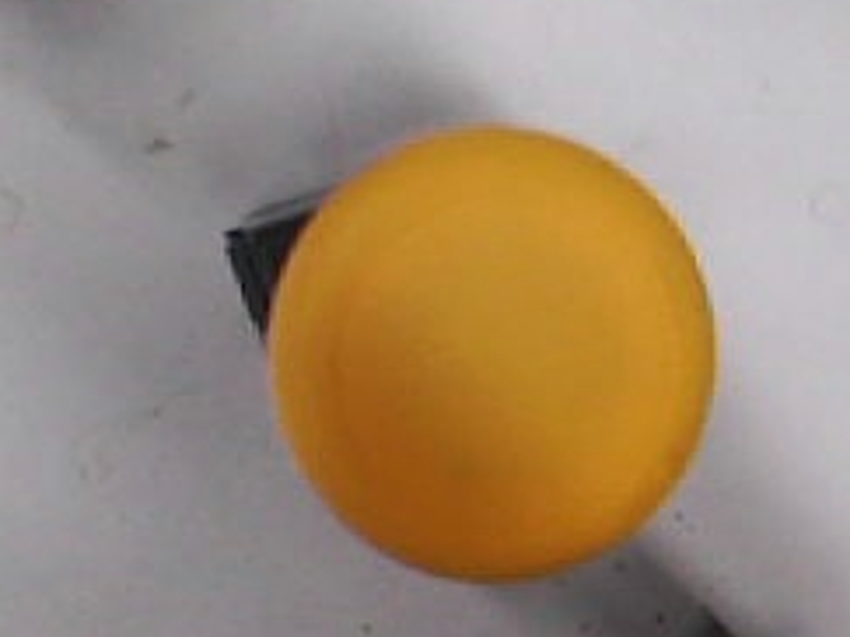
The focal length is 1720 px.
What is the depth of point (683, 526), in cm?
23.3
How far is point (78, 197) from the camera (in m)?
0.211
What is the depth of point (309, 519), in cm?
22.3
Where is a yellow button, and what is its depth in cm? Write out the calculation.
Pixel: (494, 337)
Edge pixels: (491, 131), (491, 579)
Span in the image = 579 − 131 = 448 px
Real span ≈ 3.9 cm
Distance from the camera = focal length × real span ÷ span in the image = 1720 × 3.9 ÷ 448 = 15.0 cm
